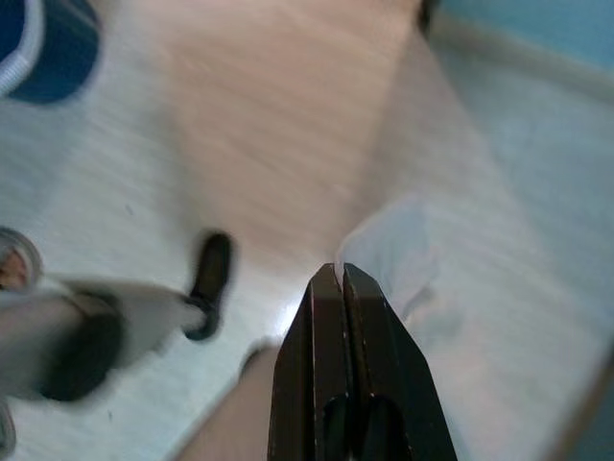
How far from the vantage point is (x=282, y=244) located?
66.9 cm

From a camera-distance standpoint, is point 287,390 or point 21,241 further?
point 21,241

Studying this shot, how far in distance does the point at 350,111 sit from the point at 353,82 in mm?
50

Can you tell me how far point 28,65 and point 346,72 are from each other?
482mm

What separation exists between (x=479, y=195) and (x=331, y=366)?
64.5 centimetres

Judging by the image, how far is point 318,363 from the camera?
2.77 inches

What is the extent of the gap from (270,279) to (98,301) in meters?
0.34

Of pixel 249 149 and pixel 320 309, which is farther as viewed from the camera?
pixel 249 149

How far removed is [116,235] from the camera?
0.70 m

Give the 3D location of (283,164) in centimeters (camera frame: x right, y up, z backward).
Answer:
(-4.1, 10.5, -66.5)

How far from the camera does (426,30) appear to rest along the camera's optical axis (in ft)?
2.15

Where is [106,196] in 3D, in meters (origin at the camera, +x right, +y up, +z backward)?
(-0.364, 0.054, -0.704)

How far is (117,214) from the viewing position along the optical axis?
0.70m

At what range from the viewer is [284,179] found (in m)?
0.67

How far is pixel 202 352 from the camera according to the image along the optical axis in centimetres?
68.8

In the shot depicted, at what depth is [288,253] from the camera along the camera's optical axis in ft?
2.19

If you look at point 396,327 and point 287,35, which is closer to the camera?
point 396,327

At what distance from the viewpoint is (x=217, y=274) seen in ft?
2.14

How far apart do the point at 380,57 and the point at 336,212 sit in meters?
0.27

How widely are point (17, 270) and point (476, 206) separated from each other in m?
0.83

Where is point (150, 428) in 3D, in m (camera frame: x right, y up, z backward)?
(-0.286, -0.368, -0.703)
